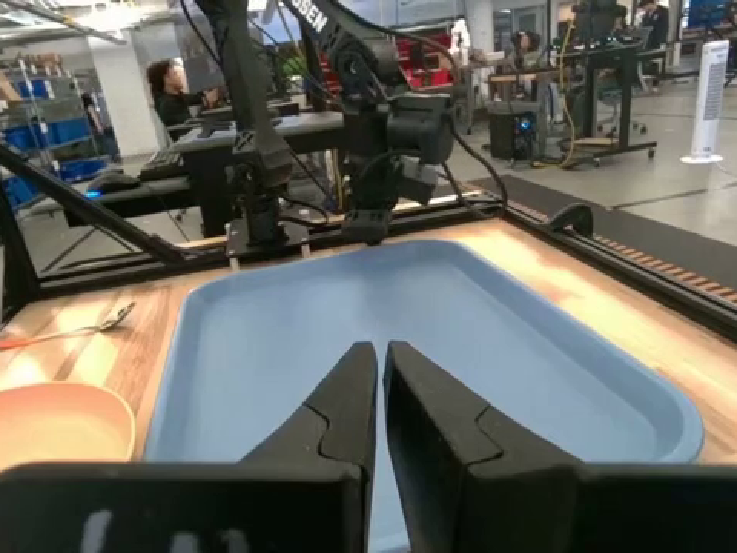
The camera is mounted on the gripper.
In the gripper's forward direction, the gap from the tips to the tray at 450,338 measures 29.8 centimetres.
In the left-right direction, the tray at 450,338 is displaced from the claw by 9.1 centimetres to the right.
